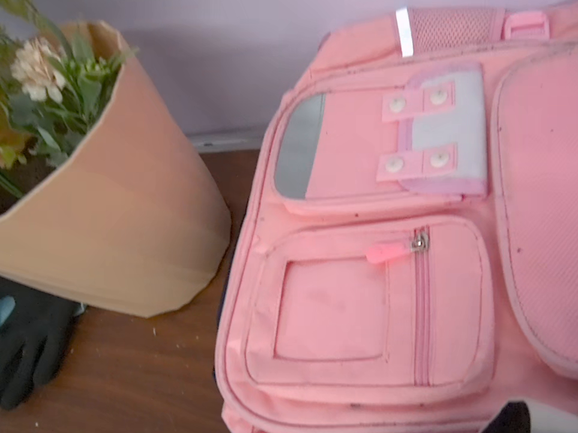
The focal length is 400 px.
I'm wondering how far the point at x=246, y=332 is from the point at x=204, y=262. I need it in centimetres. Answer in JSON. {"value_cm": 14.1}
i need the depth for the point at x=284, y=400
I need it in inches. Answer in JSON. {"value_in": 9.2}
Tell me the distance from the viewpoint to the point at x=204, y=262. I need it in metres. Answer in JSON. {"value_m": 0.392}
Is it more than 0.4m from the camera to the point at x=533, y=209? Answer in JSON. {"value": false}
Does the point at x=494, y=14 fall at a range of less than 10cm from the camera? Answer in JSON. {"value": false}
